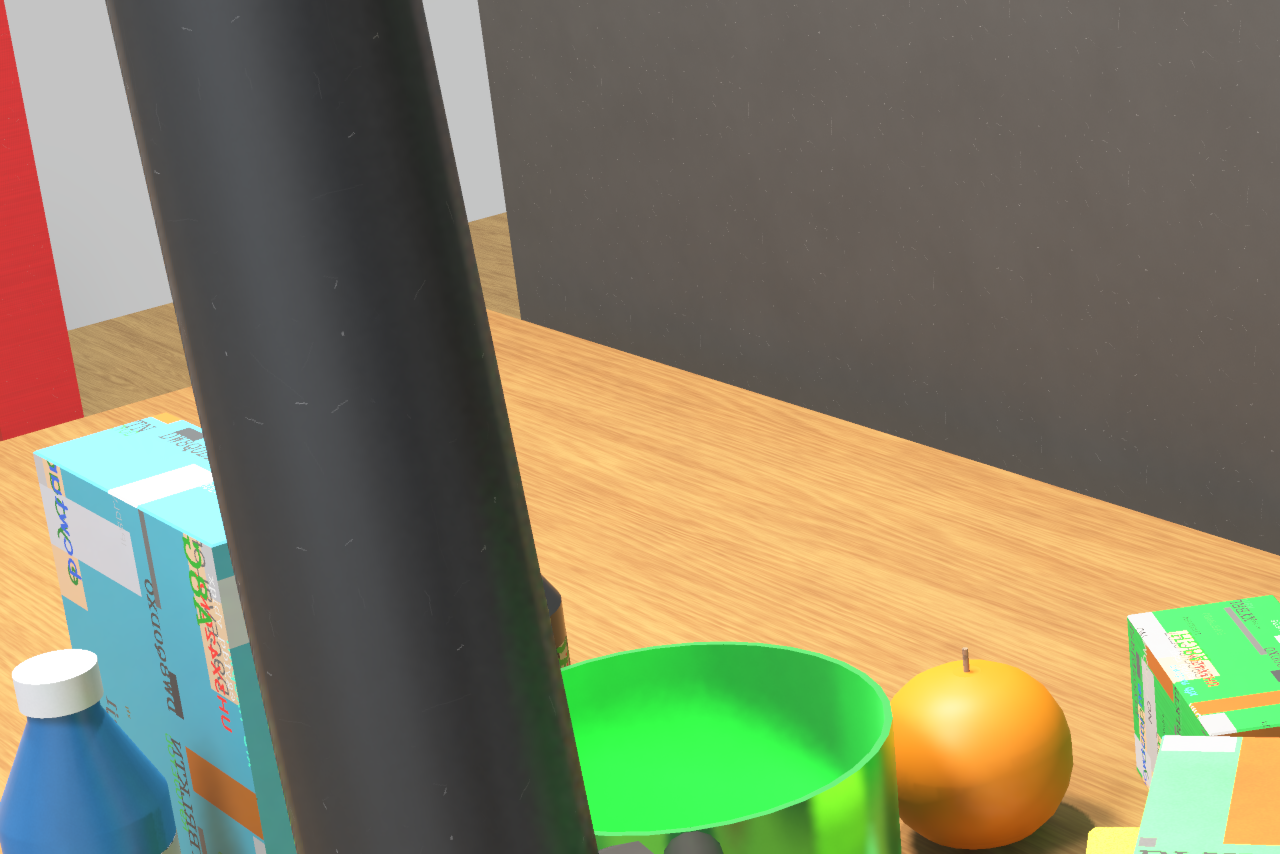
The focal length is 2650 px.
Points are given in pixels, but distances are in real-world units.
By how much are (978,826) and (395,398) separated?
1.781 ft

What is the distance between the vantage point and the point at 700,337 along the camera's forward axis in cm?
184.0

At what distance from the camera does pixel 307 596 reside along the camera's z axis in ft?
1.949

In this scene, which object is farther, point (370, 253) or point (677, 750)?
point (677, 750)

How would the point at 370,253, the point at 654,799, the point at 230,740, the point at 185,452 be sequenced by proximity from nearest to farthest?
the point at 370,253 → the point at 230,740 → the point at 185,452 → the point at 654,799

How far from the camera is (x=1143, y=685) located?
43.78 inches

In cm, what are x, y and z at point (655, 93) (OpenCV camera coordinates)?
(1.1, -22.7, 180.3)

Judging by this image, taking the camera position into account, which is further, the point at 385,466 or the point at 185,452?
the point at 185,452

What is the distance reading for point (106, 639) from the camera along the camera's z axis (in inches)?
41.65

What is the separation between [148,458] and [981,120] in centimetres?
65.2

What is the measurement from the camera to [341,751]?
1.967 ft

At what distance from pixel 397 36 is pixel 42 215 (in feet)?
10.480

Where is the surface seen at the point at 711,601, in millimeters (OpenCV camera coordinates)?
(37, 91, 1389)

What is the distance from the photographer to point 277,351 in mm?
584

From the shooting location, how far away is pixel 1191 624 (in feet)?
3.634

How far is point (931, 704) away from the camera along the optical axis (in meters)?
1.074

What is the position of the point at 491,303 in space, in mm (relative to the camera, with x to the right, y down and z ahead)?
(-299, -249, 5346)

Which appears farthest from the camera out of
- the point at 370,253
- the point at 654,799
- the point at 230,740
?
the point at 654,799

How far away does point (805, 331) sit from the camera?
173.3 cm

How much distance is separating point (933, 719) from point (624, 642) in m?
0.308

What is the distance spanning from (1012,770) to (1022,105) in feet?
1.789

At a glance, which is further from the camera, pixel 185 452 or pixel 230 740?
pixel 185 452

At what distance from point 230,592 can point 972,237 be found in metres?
0.728
